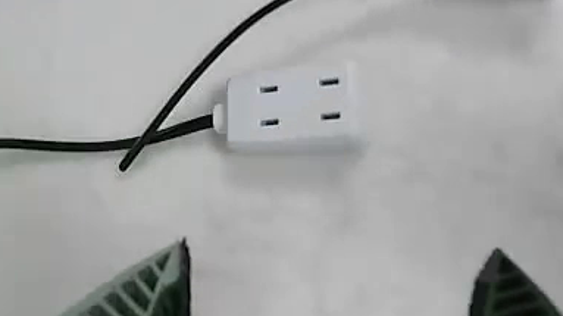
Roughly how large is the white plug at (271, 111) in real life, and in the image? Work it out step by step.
Real span ≈ 5.1 cm
Endpoints: (213, 116), (358, 105)
Span in the image = √((358 - 213)² + (116 - 105)²) = 145 px
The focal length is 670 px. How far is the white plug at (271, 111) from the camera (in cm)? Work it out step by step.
Depth = focal length × real span / span in the image = 670 × 5.1 / 145 = 23.6 cm
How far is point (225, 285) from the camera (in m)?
0.229
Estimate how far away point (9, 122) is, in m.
0.263
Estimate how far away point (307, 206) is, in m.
0.223
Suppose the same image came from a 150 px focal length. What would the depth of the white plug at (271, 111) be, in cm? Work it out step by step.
Depth = focal length × real span / span in the image = 150 × 5.1 / 145 = 5.3 cm
